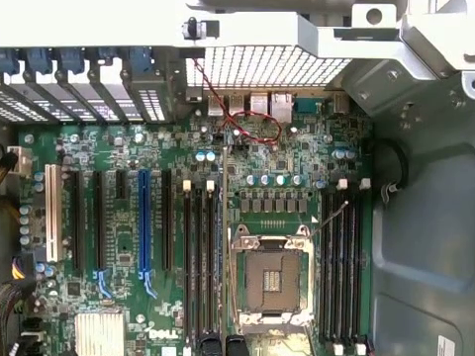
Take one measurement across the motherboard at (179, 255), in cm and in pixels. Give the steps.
Actual size ≈ 31.3 cm
Opposite edges: (22, 268), (370, 240)
Apparent size = √((370 - 22)² + (268 - 240)²) = 349 px
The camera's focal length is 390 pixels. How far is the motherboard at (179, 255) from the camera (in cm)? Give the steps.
Depth = focal length × actual size / apparent size = 390 × 31.3 / 349 = 35.0 cm
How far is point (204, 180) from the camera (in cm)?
35.3
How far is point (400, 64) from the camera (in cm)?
21.8
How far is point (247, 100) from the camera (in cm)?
33.7
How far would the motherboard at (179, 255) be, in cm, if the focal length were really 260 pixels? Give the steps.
Depth = focal length × actual size / apparent size = 260 × 31.3 / 349 = 23.3 cm
